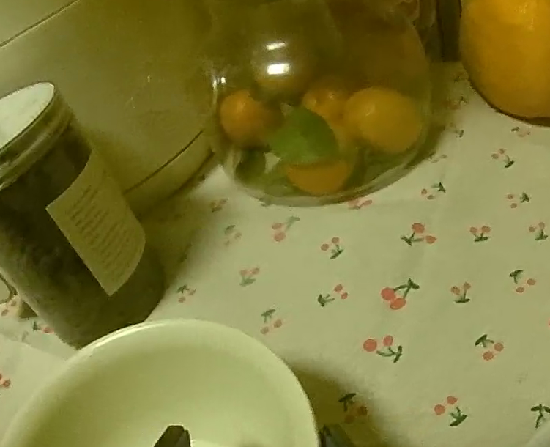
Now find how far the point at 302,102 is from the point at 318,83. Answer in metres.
Roughly 0.014 metres.
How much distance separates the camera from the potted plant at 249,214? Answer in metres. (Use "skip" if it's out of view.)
skip
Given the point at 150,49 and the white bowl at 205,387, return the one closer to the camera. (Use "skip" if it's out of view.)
The white bowl at 205,387.
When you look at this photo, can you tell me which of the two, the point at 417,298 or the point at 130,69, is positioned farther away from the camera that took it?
The point at 130,69.
